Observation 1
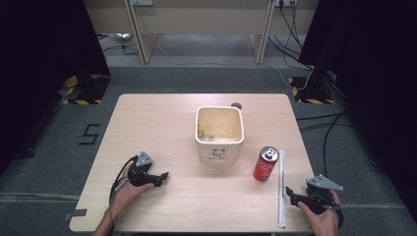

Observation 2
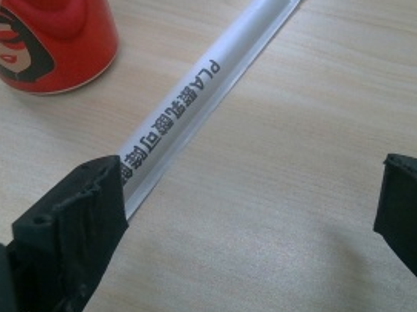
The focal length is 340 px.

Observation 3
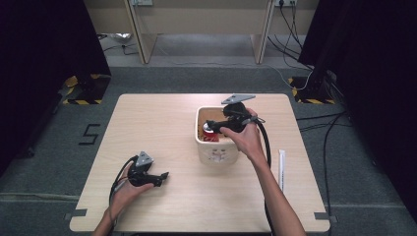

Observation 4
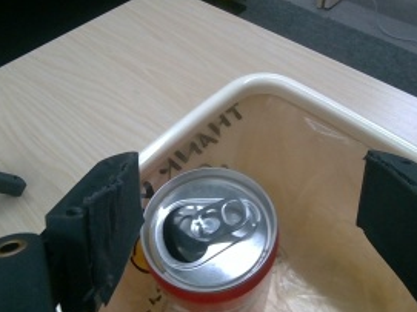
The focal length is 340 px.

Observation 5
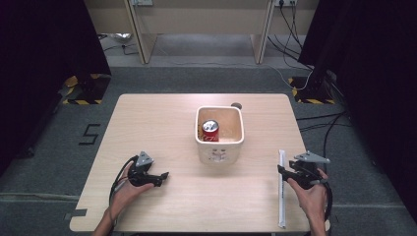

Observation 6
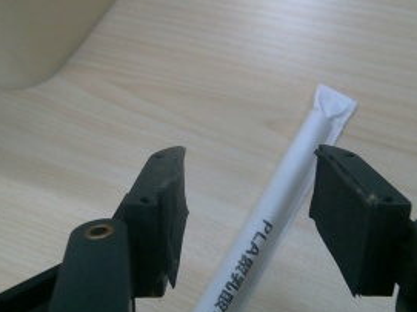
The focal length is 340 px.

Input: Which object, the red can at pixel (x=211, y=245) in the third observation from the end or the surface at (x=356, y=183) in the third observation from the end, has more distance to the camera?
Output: The surface at (x=356, y=183) in the third observation from the end
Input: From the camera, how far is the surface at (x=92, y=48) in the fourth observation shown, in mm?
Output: 470 mm
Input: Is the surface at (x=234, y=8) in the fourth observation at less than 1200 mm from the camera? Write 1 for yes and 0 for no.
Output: 0
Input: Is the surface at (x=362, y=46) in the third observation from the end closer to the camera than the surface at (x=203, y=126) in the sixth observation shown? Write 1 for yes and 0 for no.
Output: 0
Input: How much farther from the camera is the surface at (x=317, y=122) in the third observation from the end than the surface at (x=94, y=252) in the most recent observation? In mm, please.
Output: 119 mm
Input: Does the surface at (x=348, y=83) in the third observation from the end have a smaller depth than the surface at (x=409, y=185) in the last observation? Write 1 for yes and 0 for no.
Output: 0
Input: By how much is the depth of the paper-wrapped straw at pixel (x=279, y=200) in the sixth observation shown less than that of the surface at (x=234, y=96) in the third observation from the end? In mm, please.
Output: 28 mm
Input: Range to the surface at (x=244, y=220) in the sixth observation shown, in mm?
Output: 164 mm
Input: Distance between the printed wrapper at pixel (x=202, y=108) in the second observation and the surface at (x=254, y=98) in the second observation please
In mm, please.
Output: 25 mm
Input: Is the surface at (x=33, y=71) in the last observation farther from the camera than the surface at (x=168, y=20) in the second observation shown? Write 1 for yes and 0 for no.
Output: 1
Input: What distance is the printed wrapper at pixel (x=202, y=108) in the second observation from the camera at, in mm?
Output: 140 mm
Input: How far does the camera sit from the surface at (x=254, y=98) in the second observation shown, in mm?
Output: 148 mm
